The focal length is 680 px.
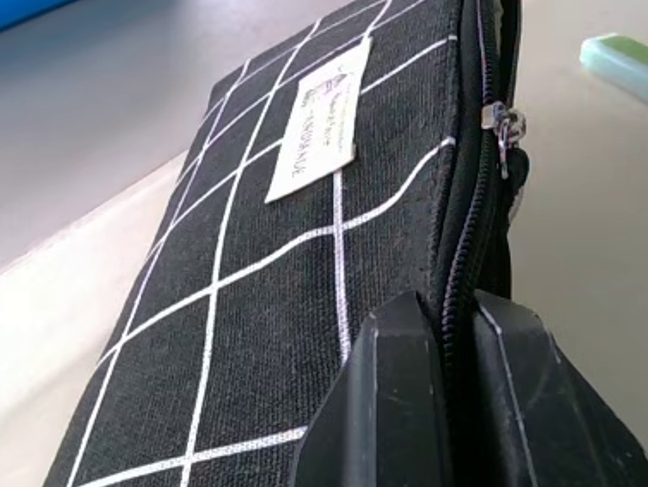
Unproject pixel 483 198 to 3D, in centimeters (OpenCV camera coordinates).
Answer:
(2.5, -0.7, 10.4)

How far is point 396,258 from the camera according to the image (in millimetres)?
121

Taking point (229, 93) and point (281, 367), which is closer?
point (281, 367)

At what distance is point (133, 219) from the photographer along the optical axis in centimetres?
27.3

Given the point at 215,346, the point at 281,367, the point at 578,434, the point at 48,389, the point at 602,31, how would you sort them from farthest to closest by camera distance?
the point at 602,31, the point at 48,389, the point at 215,346, the point at 281,367, the point at 578,434

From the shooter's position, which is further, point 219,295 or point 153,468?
point 219,295

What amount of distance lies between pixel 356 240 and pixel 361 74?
0.218 ft

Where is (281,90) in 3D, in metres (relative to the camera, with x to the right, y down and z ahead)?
(-0.014, -0.051, 0.232)

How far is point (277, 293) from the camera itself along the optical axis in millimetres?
147

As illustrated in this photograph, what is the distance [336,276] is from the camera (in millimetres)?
135

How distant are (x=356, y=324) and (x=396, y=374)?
52 millimetres

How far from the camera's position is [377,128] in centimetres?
16.1

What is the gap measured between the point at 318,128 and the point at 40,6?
13.34 inches

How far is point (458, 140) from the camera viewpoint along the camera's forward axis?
12.0 centimetres

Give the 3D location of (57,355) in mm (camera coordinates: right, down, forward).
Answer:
(-83, 35, 218)

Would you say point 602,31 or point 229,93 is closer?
point 229,93

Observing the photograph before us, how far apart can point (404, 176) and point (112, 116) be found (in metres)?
0.241

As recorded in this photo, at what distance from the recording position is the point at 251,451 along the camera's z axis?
12.4 centimetres

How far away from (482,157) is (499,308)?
1.48 inches

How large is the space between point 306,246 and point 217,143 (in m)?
0.113

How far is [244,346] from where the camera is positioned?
0.144 meters

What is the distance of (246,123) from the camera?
238mm

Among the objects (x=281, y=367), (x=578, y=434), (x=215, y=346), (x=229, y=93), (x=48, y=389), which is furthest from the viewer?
(x=229, y=93)
